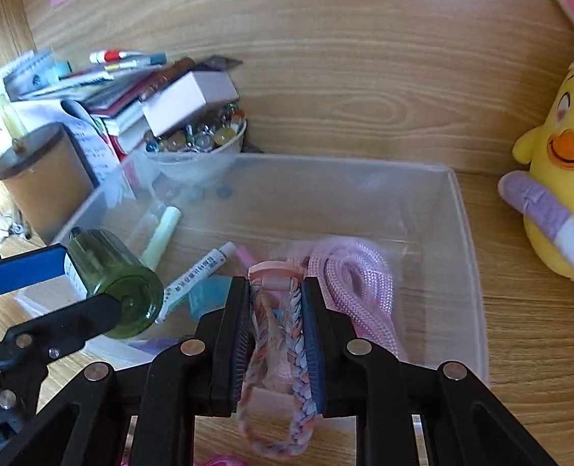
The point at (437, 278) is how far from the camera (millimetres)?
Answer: 197 millimetres.
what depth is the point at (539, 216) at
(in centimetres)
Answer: 16.1 centimetres.
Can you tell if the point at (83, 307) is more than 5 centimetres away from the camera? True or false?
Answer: True.
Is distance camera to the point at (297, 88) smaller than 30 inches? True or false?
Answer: True.
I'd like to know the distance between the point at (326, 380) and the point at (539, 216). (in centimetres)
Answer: 18.7 centimetres.
